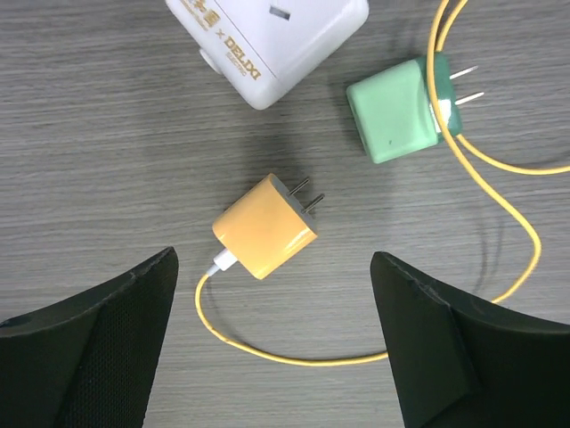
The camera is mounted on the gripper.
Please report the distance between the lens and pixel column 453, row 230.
It's roughly 21.1 centimetres from the lens.
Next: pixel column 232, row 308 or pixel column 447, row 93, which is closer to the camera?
Pixel column 447, row 93 is in front.
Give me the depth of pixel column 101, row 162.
Estimated at 20.4 centimetres.
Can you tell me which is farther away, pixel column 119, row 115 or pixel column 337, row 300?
Pixel column 337, row 300 is the more distant one.
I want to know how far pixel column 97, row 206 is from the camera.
The depth is 21.3 centimetres.
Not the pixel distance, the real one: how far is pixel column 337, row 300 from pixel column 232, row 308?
It's about 7.0 centimetres.
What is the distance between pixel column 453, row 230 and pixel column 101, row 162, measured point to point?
That's roughly 21.4 centimetres.
